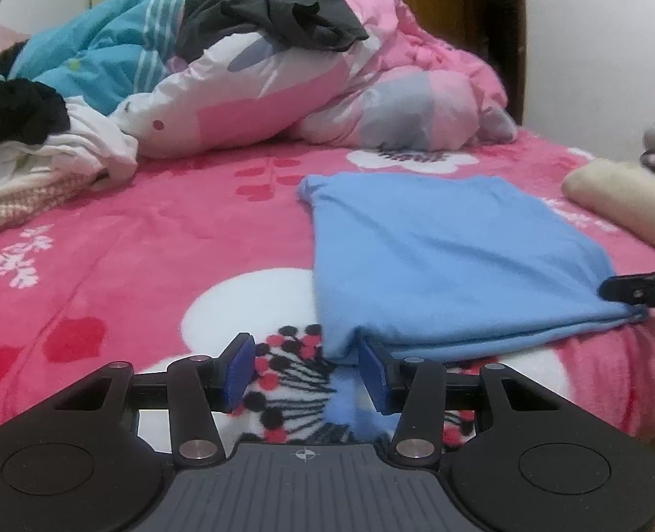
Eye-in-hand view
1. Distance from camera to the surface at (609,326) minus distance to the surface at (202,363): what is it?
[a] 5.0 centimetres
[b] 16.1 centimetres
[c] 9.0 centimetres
c
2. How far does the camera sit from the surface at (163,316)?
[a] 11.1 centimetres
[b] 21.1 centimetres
b
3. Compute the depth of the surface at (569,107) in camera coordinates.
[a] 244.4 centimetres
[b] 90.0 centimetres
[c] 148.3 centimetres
c
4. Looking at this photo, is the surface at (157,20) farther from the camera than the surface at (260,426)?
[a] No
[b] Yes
b
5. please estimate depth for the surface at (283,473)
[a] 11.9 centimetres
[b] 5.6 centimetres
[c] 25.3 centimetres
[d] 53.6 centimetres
b
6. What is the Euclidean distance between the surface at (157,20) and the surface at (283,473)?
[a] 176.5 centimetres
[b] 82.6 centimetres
b
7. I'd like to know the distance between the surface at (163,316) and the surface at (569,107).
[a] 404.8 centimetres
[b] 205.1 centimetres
b
